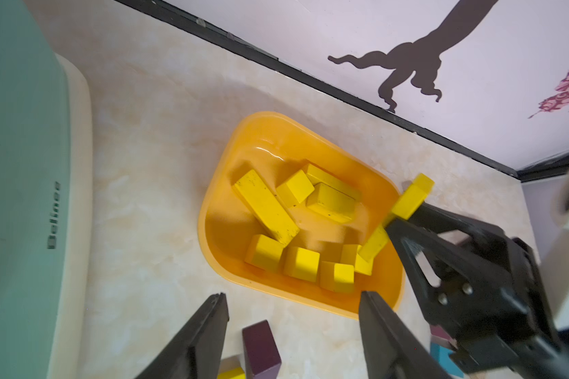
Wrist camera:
<question>Would a 31cm advance of the TCP along its approach vector fall short of the orange tub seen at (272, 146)? (yes/no)</question>
<answer>no</answer>
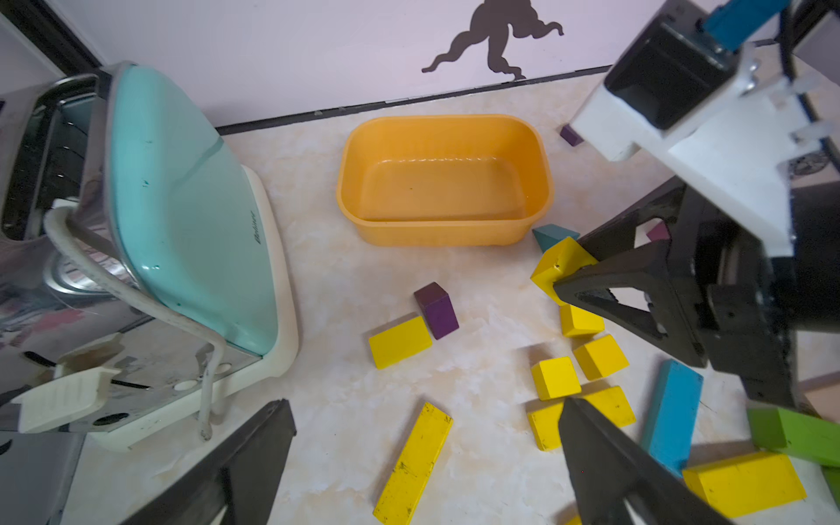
<question>Would a 7cm advance of the TCP along its approach vector fall short of the yellow block seen at (421, 451)? (yes/no)</question>
<answer>yes</answer>
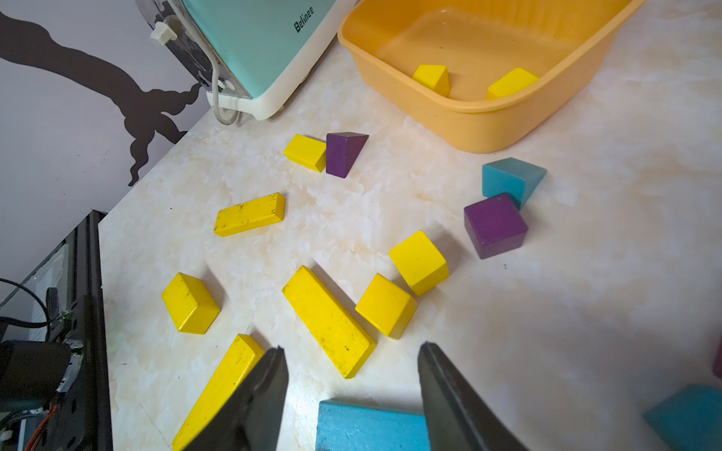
<question>Would a 10cm advance of the TCP along its approach vector fall short of the purple block seen at (344, 144)? (yes/no)</question>
<answer>yes</answer>
